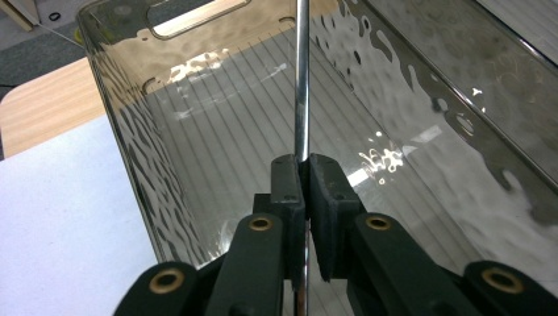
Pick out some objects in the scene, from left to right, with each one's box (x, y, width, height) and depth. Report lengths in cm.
1. white paper sheet: [0, 116, 157, 199], 19.6 cm
2. transparent plastic tray: [78, 0, 480, 294], 15.1 cm

